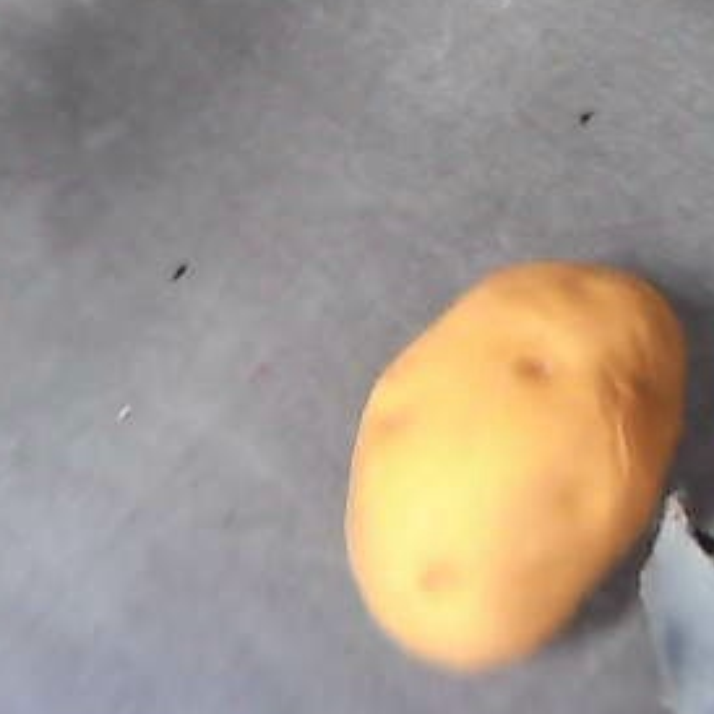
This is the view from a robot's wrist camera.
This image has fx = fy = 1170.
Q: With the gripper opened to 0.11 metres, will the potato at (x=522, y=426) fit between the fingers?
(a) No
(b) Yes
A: (b) Yes
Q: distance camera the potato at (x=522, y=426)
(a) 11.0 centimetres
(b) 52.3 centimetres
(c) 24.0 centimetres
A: (c) 24.0 centimetres
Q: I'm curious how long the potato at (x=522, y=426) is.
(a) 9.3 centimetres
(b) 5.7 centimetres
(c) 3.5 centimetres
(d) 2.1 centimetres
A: (a) 9.3 centimetres
